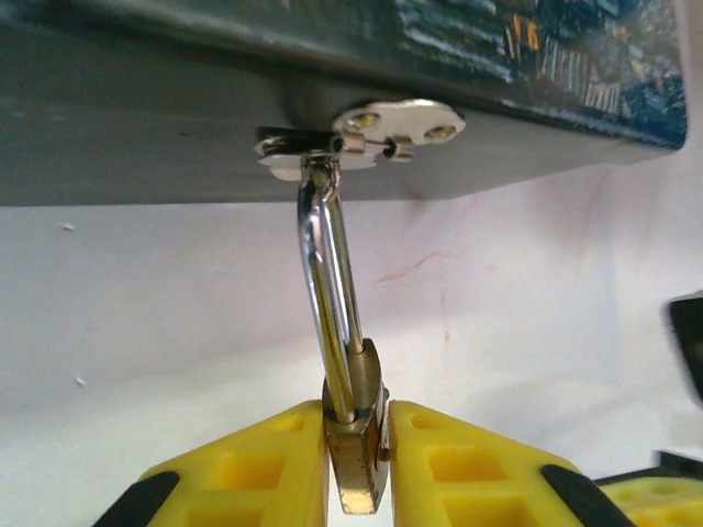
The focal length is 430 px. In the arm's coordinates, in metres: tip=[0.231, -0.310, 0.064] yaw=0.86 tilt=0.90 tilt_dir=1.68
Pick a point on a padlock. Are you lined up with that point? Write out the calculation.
Padlock: pixel (361, 440)
Where the gripper would land if lowered vertically: (264, 397)
Offset right in the image ≈ -0.011 m, after correcting for the viewing angle (in raw pixels, the point is right of the landing spot)
Offset up in the image ≈ 0.000 m
Image right, in the arm's axes = (cos(yaw), sin(yaw)) = (cos(0.86), sin(0.86)) = (0.652, 0.758)
Image up, in the arm's axes = (-sin(yaw), cos(yaw)) = (-0.758, 0.652)
Move = offset right × image right + offset up × image up = -0.011 × (0.652, 0.758) + 0.000 × (-0.758, 0.652) = (-0.007, -0.008) m
Target = tip + move = (0.231, -0.310) + (-0.007, -0.008) = (0.224, -0.318) m
Distance to move = √((-0.007)² + (-0.008)²) = 0.011 m
Lined up (within 0.02 m)? 0.011 < 0.02, so yes
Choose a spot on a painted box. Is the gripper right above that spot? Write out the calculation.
Painted box: pixel (221, 99)
Where the gripper would land if lowered vertically: (264, 397)
Offset right in the image ≈ -0.046 m
Offset up in the image ≈ 0.045 m
Image right, in the arm's axes = (cos(yaw), sin(yaw)) = (cos(0.86), sin(0.86)) = (0.652, 0.758)
Image up, in the arm's axes = (-sin(yaw), cos(yaw)) = (-0.758, 0.652)
Move = offset right × image right + offset up × image up = -0.046 × (0.652, 0.758) + 0.045 × (-0.758, 0.652) = (-0.064, -0.006) m
Target = tip + move = (0.231, -0.310) + (-0.064, -0.006) = (0.167, -0.316) m
Distance to move = √((-0.064)² + (-0.006)²) = 0.064 m
Lined up (within 0.02 m)? 0.064 ≥ 0.02, so no
